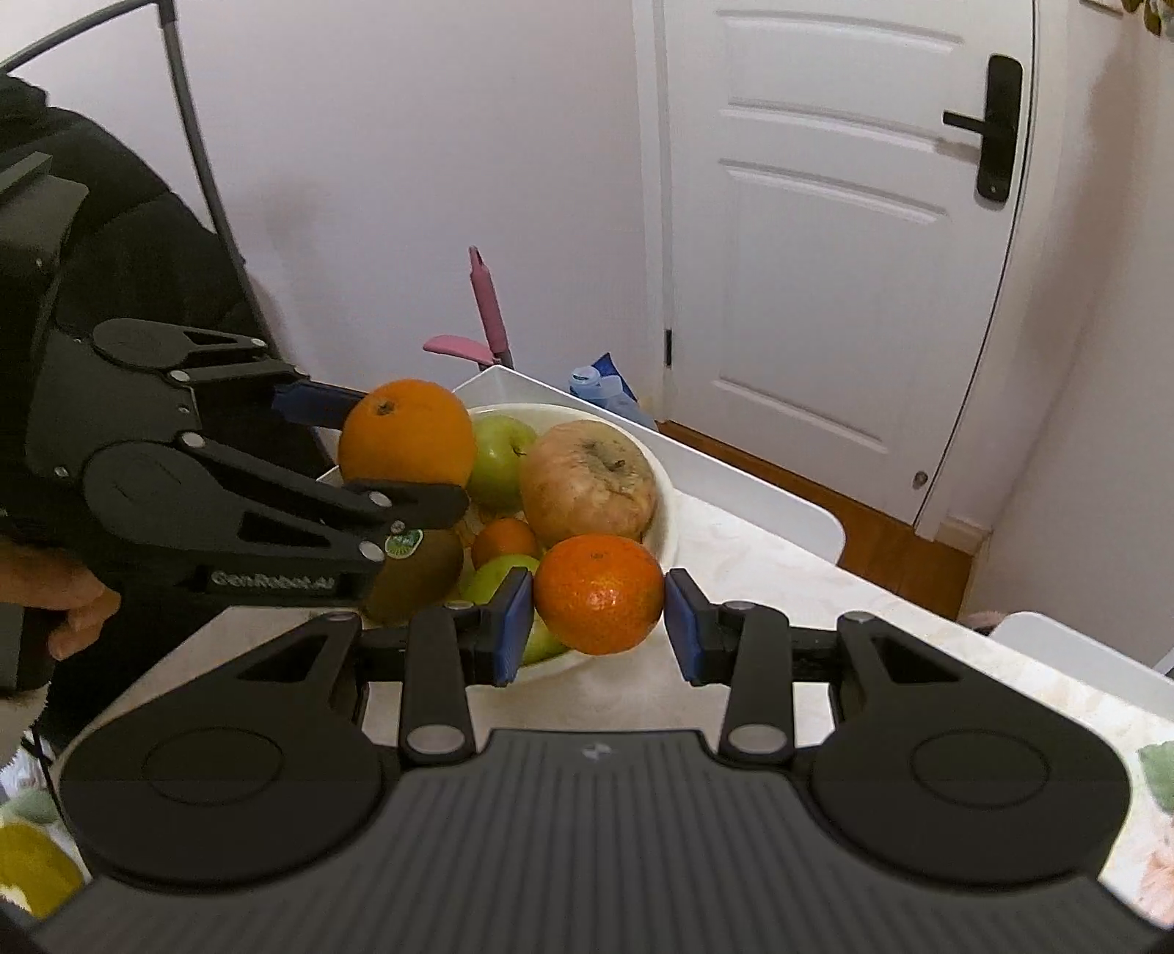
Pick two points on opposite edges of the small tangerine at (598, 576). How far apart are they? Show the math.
Actual size ≈ 3.2 cm
Edges: (598, 533), (598, 655)
Apparent size = 655 − 533 = 122 px
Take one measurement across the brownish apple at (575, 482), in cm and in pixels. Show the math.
Actual size ≈ 7.2 cm
Edges: (519, 487), (656, 477)
Apparent size = √((656 − 519)² + (487 − 477)²) = 137 px
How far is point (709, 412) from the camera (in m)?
1.484
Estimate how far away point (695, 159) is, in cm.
107.5
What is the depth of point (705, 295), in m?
1.275
